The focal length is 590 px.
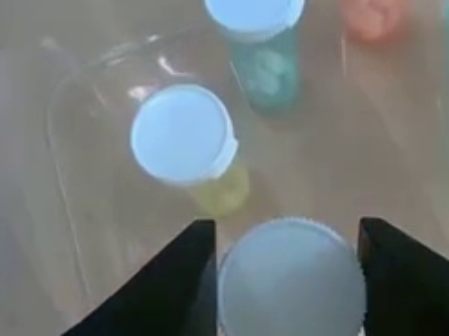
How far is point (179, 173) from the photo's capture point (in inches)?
5.63

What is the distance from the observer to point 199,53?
21.9cm

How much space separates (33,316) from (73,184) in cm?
4.8

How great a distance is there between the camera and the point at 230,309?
0.092m

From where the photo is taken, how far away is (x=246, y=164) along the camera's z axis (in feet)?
0.674

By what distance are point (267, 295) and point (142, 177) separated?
4.96 inches

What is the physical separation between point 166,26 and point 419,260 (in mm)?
163

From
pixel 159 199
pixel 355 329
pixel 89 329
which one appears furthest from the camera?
pixel 159 199

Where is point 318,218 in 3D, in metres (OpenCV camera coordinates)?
(0.032, 0.017, 0.197)

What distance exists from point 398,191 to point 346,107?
0.034 metres

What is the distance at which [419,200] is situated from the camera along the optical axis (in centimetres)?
19.2

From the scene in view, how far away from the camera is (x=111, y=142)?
0.711 ft

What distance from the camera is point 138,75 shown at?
221mm

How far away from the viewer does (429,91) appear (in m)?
0.201

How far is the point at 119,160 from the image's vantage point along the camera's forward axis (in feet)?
0.703

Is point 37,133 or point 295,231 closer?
point 295,231

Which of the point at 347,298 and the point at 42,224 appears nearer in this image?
the point at 347,298

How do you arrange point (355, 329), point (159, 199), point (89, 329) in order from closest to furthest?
point (89, 329)
point (355, 329)
point (159, 199)

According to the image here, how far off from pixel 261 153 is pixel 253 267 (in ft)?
0.378

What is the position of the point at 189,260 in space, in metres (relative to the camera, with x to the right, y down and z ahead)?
(-0.005, 0.013, 0.087)

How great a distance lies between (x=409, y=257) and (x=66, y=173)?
156 mm

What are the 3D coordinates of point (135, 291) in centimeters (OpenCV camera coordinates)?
(-1.1, 1.6, 7.7)
